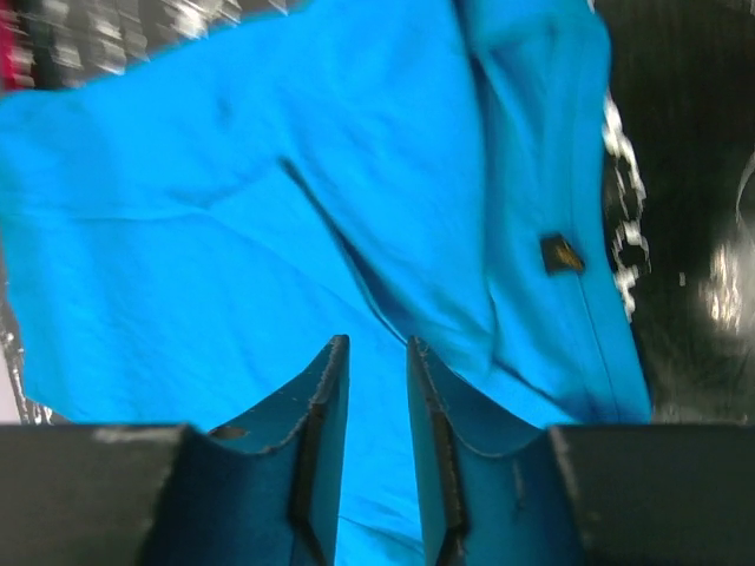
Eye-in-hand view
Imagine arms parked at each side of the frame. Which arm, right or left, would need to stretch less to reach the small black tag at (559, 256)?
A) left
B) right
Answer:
B
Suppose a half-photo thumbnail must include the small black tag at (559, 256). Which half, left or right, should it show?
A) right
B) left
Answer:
A
